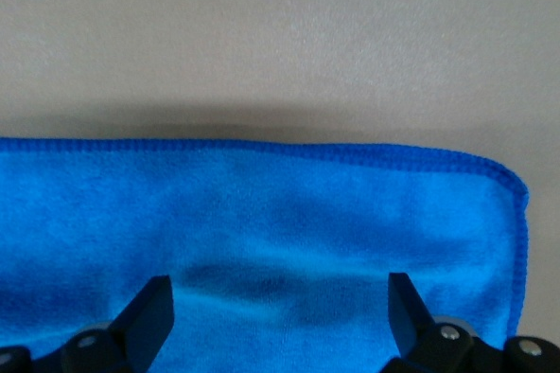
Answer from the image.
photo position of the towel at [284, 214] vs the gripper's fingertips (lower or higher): higher
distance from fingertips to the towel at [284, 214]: 0.033 m
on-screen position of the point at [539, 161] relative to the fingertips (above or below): above
